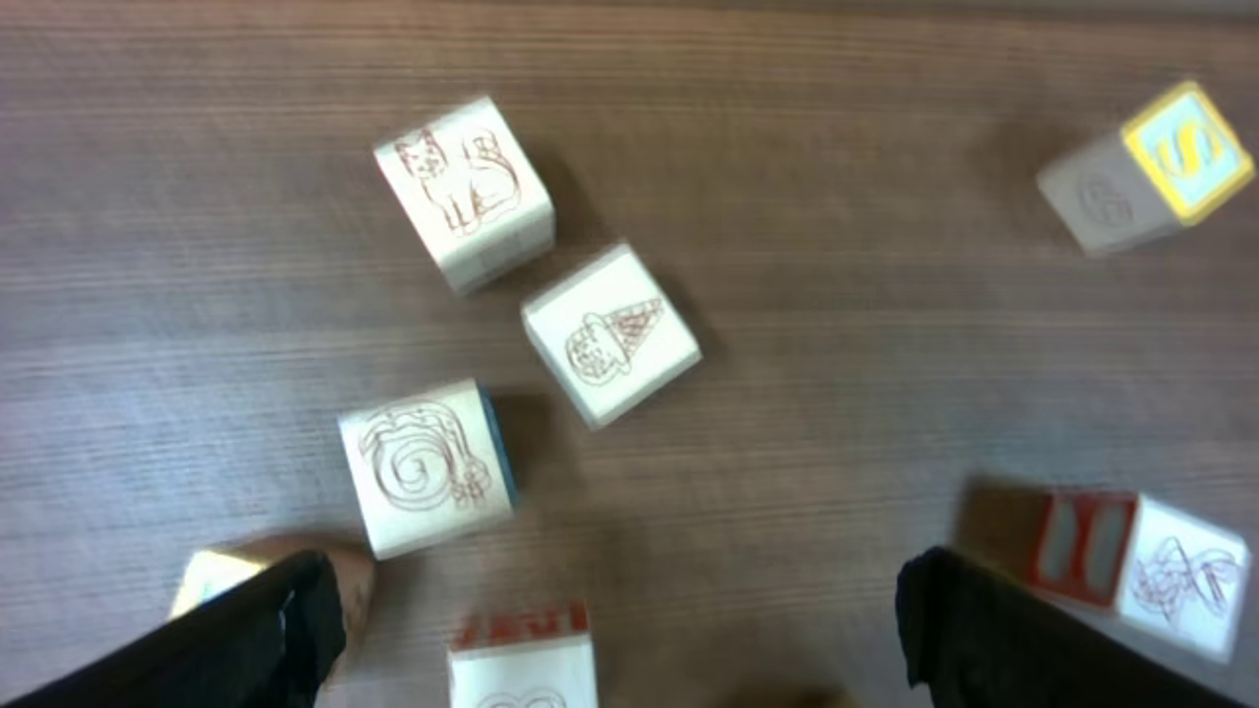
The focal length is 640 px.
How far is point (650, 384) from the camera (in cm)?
14.5
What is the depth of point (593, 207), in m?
0.180
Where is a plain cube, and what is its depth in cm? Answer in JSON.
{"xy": [425, 455], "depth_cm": 13.6}
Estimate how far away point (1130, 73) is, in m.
0.206
